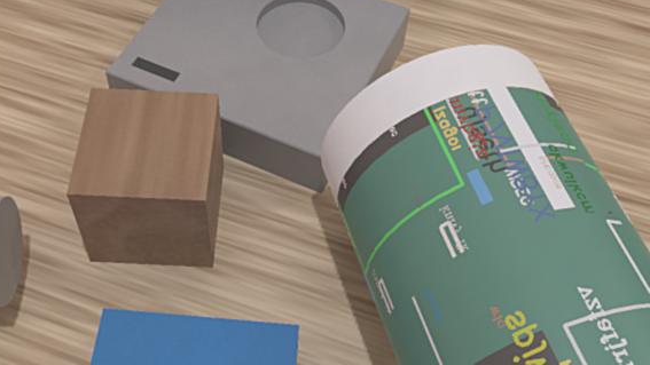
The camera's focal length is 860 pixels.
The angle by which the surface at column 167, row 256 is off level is 90 deg.
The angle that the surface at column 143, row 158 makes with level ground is 0 deg.
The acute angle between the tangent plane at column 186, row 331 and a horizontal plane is 0 deg.
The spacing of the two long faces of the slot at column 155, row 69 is 0.4 centimetres.
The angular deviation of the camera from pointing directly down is 34 deg.
